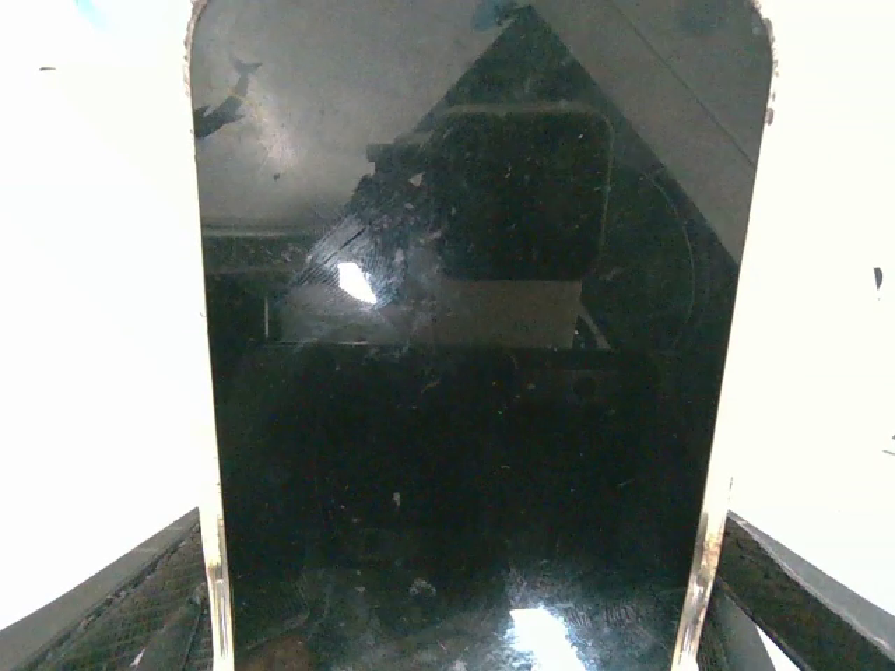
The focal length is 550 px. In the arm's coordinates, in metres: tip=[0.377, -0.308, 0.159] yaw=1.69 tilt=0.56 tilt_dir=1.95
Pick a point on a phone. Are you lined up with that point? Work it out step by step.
Phone: pixel (460, 421)
Spot straight below the gripper: (453, 526)
Gap right in the image ≈ -0.005 m
Gap up in the image ≈ 0.027 m
Image right, in the arm's axes = (cos(yaw), sin(yaw)) = (cos(1.69), sin(1.69)) = (-0.119, 0.993)
Image up, in the arm's axes = (-sin(yaw), cos(yaw)) = (-0.993, -0.119)
Move = gap right × image right + gap up × image up = -0.005 × (-0.119, 0.993) + 0.027 × (-0.993, -0.119) = (-0.026, -0.008) m
Goal = tip + move = (0.377, -0.308) + (-0.026, -0.008) = (0.351, -0.316) m
Distance to move = √((-0.026)² + (-0.008)²) = 0.027 m
Lined up (within 0.02 m)? 0.027 ≥ 0.02, so no
